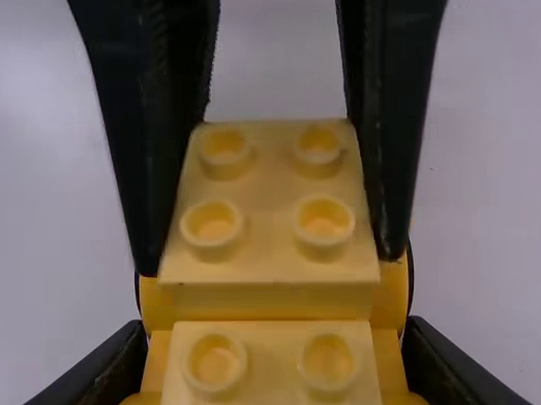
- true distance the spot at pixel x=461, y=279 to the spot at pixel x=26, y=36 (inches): 9.6
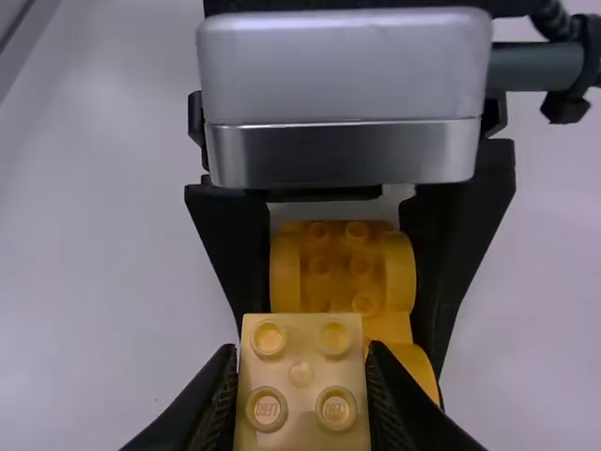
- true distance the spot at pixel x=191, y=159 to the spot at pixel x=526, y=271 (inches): 7.2
